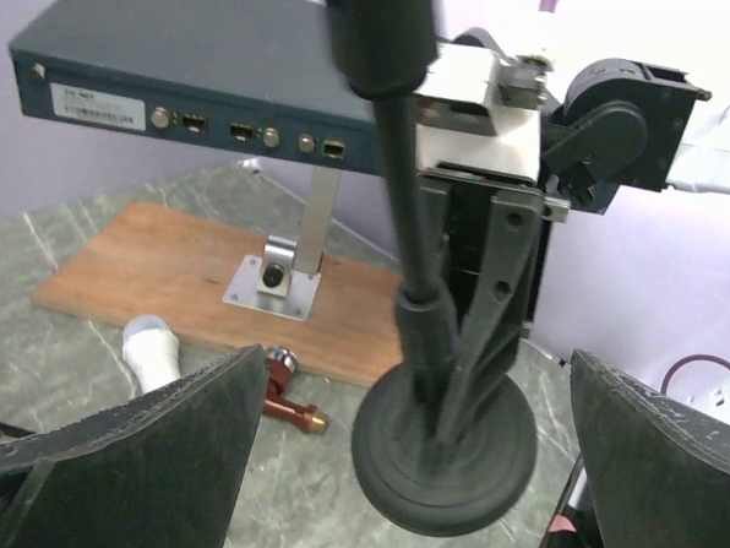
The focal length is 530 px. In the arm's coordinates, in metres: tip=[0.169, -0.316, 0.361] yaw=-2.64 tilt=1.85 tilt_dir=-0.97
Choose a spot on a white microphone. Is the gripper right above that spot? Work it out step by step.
White microphone: pixel (148, 340)
Spot straight below the gripper: below the picture
Error right in the picture ≈ -0.189 m
Error up in the picture ≈ 0.273 m
Picture right, in the arm's axes = (cos(yaw), sin(yaw)) = (cos(-2.64), sin(-2.64)) = (-0.877, -0.481)
Picture up, in the arm's axes = (-sin(yaw), cos(yaw)) = (0.481, -0.877)
Move = error right × picture right + error up × picture up = -0.189 × (-0.877, -0.481) + 0.273 × (0.481, -0.877) = (0.297, -0.149) m
New position = tip + move = (0.169, -0.316) + (0.297, -0.149) = (0.466, -0.465) m
Distance to move = √(0.297² + (-0.149)²) = 0.332 m
Lined up (within 0.02 m)? 0.332 ≥ 0.02, so no
